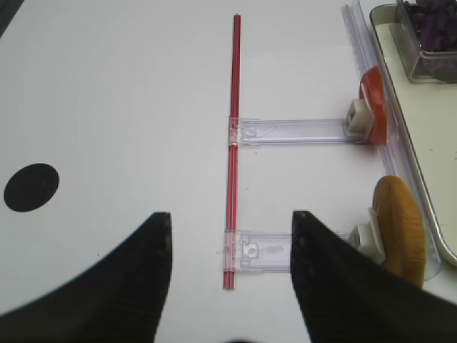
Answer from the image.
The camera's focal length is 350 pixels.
[INFO] the red strip seen at column 232, row 175 depth along approach from the fingertips (cm): 24
